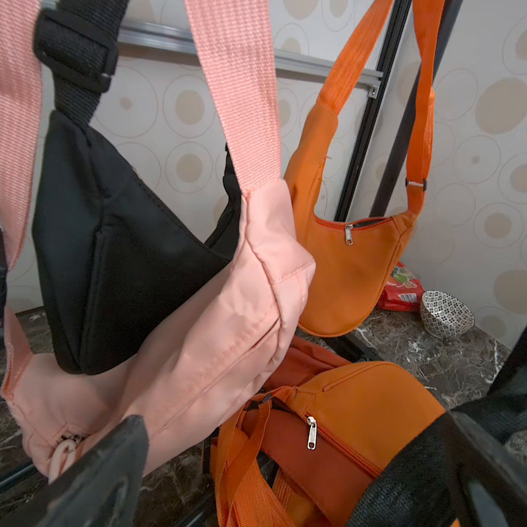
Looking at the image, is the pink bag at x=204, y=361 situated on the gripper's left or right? left
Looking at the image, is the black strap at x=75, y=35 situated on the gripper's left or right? left
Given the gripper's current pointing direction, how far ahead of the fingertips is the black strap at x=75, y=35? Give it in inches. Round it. 4
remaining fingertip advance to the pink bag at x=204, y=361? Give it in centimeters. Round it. 7
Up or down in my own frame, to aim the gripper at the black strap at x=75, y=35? up
